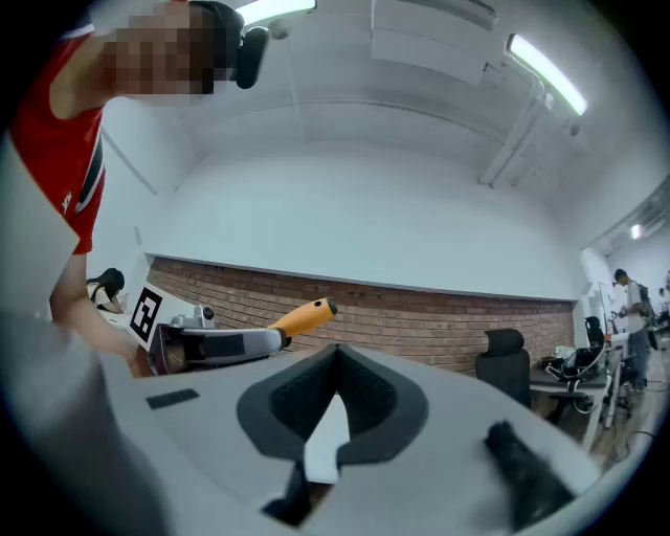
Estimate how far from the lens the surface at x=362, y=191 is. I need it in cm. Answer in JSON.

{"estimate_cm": 125.5}

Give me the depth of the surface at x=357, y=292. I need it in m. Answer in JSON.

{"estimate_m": 1.080}

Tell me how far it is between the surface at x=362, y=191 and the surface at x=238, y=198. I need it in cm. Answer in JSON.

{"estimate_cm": 114.7}

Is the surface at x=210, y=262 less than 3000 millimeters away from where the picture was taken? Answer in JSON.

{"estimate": true}

